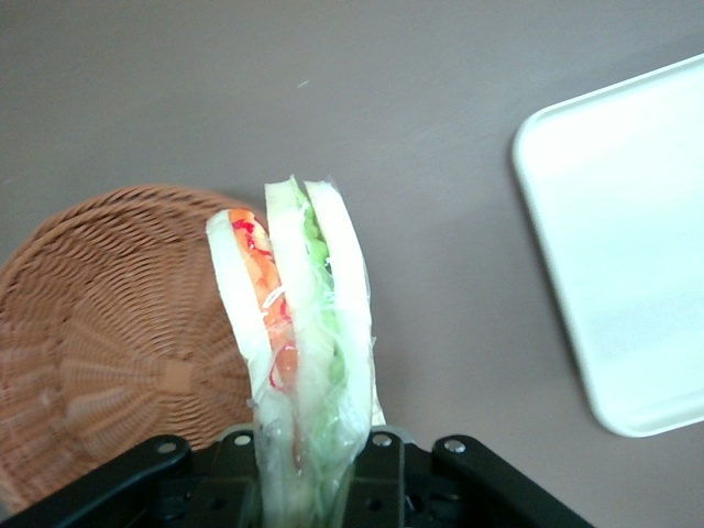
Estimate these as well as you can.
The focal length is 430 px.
Prompt: Does the camera see the basket located at column 110, row 341 at a greater distance than the sandwich located at column 295, row 330? Answer yes or no.
Response: yes

Prompt: Let me know the depth of the surface at column 238, row 442. Reply in plain English.
Response: About 4.6 inches.

Prompt: How far is the sandwich located at column 295, row 330 to the surface at column 249, row 420? Reply in plain English.
Response: Around 9.6 inches, point to point.

Prompt: Distance of the surface at column 87, row 119 from the lens? Reply in plain English.
Response: Around 14.0 inches.

Prompt: For the log: distance between the basket located at column 110, row 341 and the surface at column 238, row 442? Reply in plain English.
Response: Just about 11.2 inches.

Prompt: How far from the camera would you say the surface at column 547, row 19 is? Reply in plain English.
Response: 13.2 inches or so.

